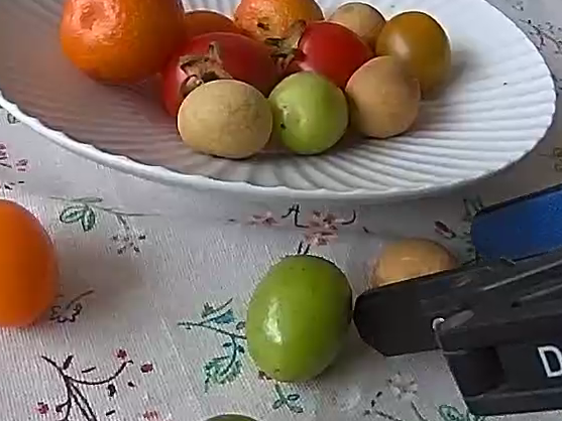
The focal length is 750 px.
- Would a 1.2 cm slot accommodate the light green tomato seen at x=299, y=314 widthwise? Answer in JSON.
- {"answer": false}
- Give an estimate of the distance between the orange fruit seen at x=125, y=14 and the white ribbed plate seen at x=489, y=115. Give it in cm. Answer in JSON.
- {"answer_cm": 12.4}
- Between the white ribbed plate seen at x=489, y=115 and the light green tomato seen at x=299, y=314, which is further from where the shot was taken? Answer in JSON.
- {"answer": "white ribbed plate"}
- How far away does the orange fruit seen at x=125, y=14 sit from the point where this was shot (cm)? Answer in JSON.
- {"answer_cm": 22.4}
